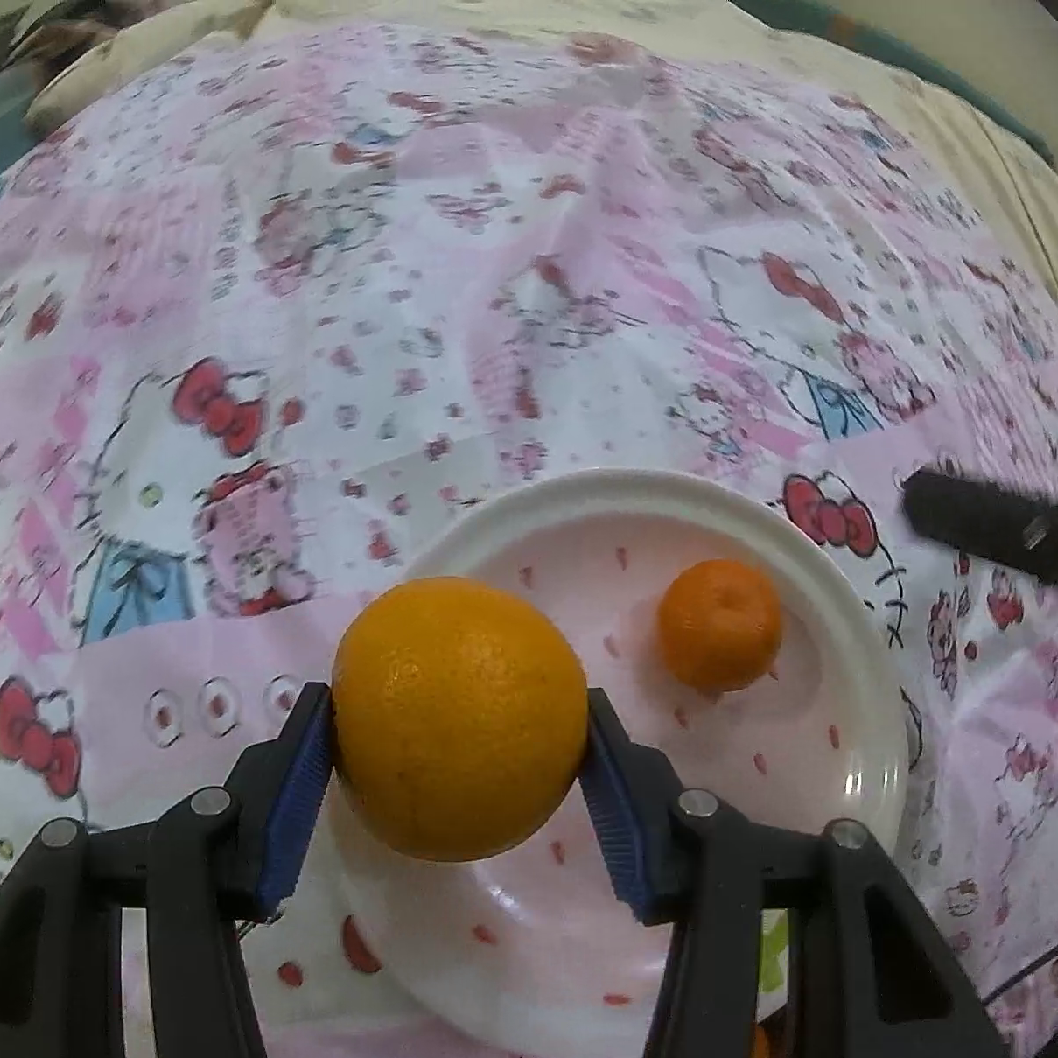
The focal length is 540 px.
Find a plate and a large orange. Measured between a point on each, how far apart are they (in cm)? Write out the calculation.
Plate: pixel (878, 701), depth ≈ 14.4 cm
Large orange: pixel (459, 718), depth ≈ 8.9 cm
Gap in the image plane ≈ 15.3 cm
Depth gap = 14.4 − 8.9 = 5.5 cm
Distance = √(gap in the image plane² + depth gap²) = √(15.3² + 5.5²) = 16.3 cm
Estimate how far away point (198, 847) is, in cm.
6.1
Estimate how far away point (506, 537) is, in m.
0.18
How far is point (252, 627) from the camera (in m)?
0.18
